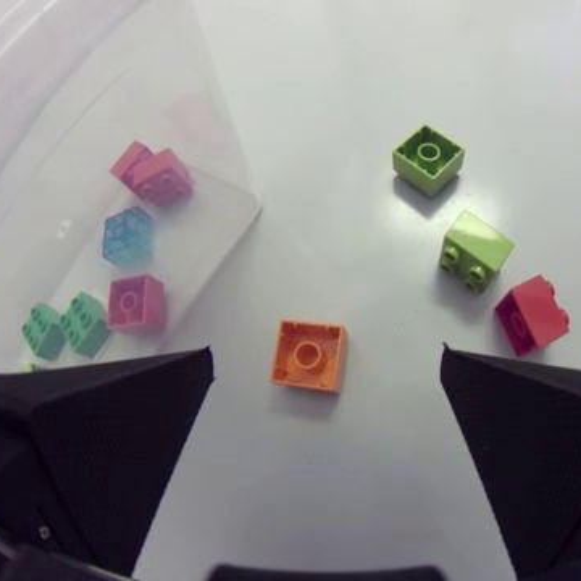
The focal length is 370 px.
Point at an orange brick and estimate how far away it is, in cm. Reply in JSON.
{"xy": [310, 341], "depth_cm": 18.2}
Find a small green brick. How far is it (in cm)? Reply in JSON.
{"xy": [84, 320], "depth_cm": 14.0}
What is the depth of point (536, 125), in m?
0.222
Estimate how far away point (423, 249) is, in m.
0.202
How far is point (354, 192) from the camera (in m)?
0.225
